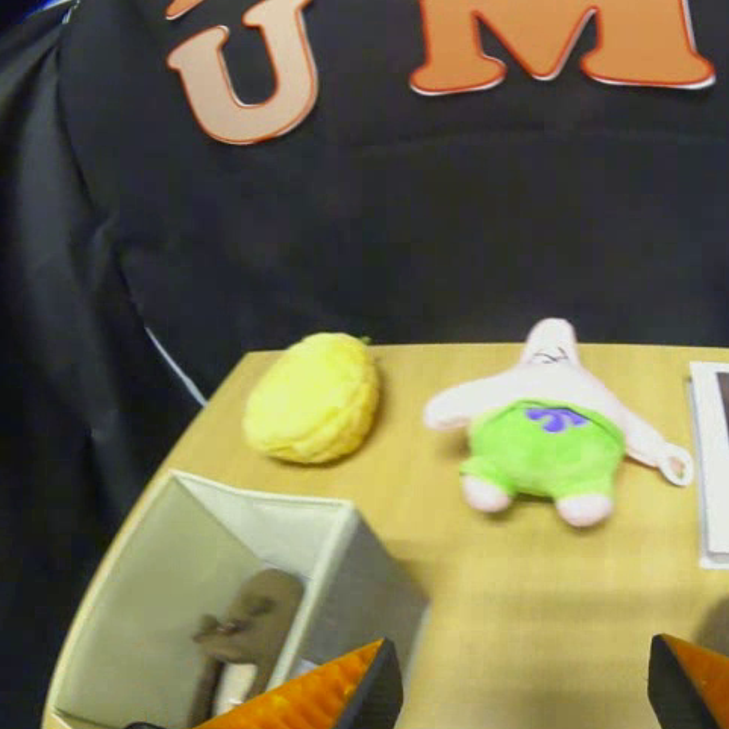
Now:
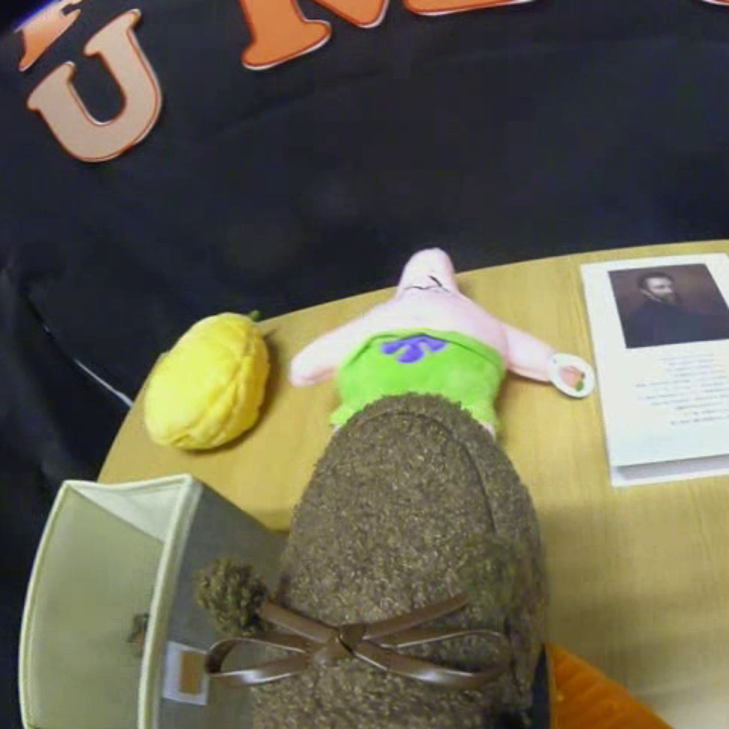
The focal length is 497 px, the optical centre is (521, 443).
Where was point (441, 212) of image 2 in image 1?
[559, 279]
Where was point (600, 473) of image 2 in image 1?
[693, 555]
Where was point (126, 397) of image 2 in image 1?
[193, 383]
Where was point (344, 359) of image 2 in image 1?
[485, 415]
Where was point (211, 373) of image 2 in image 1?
[330, 393]
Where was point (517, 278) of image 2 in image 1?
[624, 359]
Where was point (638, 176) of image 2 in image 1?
out of view
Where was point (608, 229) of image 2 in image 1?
[715, 327]
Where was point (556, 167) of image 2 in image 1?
[685, 262]
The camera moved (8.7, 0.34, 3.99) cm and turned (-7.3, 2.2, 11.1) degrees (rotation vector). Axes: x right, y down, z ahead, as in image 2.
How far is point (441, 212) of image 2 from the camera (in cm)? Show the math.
Match in image 1: (559, 279)
Lens distortion: too large to triangulate
Depth by eye ~ 57.7 cm
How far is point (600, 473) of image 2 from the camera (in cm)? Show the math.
Match in image 1: (693, 555)
Lens distortion: too large to triangulate
Depth by eye ~ 39.5 cm
